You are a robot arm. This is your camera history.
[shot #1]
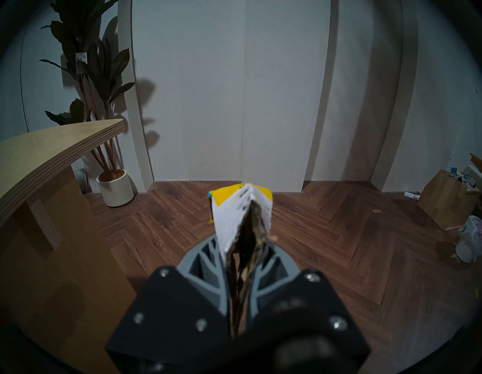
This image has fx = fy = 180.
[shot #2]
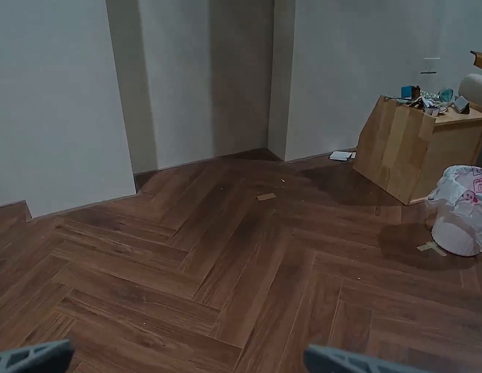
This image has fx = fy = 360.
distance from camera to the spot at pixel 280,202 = 1.59 metres
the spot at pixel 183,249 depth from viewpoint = 1.30 metres
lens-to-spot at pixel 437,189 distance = 1.32 metres
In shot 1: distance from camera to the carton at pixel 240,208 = 0.08 metres
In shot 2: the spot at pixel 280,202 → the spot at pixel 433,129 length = 0.66 metres
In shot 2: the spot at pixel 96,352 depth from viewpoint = 0.89 metres
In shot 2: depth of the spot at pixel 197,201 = 1.59 metres
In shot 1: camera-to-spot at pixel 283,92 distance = 1.12 metres
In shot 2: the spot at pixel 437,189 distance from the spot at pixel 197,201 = 0.94 metres
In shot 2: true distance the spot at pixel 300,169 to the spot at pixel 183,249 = 0.83 metres
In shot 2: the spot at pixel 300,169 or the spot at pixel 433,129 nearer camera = the spot at pixel 433,129
